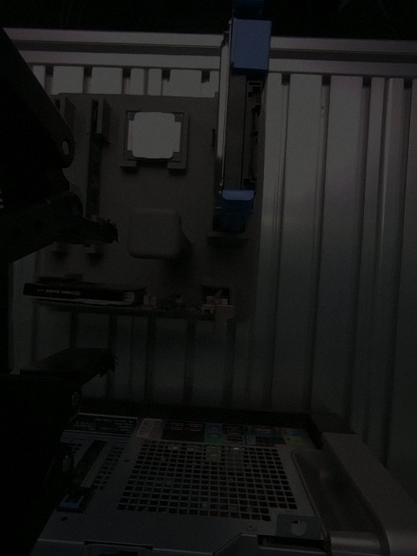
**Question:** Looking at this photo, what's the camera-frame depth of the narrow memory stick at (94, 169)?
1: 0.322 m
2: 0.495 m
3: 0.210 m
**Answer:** 1

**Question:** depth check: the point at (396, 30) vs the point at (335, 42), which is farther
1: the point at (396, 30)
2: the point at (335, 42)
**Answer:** 1

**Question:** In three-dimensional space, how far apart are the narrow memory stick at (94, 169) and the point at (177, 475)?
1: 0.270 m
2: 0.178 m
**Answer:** 1

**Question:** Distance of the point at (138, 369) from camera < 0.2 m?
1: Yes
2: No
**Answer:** 2

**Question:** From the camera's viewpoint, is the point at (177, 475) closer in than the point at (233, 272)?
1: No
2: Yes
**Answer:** 2

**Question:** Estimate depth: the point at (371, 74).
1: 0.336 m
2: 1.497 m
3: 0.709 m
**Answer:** 1

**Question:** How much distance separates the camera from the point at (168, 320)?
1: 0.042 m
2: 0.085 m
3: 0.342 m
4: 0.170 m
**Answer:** 3

